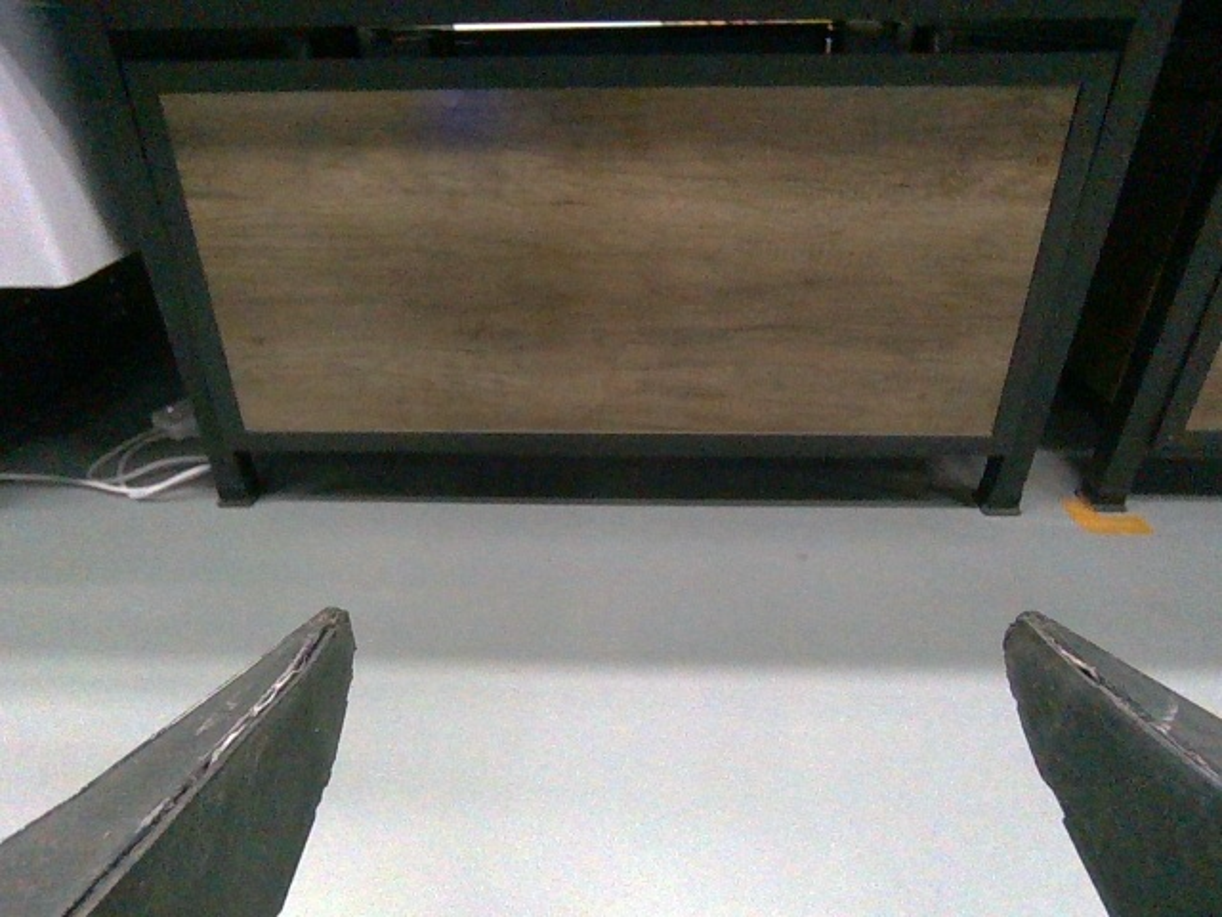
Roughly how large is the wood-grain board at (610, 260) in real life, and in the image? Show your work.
Physical span ≈ 93.5 cm
Edges: (203, 260), (1033, 260)
Span in the image = 1033 − 203 = 830 px
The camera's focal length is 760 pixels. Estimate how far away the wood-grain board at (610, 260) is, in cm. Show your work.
Depth = focal length × physical span ÷ span in the image = 760 × 93.5 ÷ 830 = 85.6 cm
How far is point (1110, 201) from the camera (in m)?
0.80
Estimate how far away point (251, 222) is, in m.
0.84
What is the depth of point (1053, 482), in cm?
108.0
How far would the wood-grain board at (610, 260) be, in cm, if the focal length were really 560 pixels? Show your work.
Depth = focal length × physical span ÷ span in the image = 560 × 93.5 ÷ 830 = 63.1 cm
